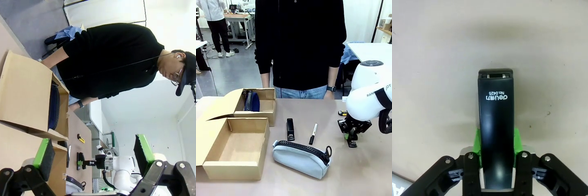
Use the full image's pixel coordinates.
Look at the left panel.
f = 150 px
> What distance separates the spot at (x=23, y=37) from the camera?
1.52 m.
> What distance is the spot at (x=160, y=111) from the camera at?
3.48 m.
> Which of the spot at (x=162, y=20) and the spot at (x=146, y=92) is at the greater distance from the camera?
The spot at (x=146, y=92).
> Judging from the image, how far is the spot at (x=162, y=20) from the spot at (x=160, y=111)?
2.13 m.
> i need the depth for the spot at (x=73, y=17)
2.94 m.
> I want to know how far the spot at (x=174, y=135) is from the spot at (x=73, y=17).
3.67 m.
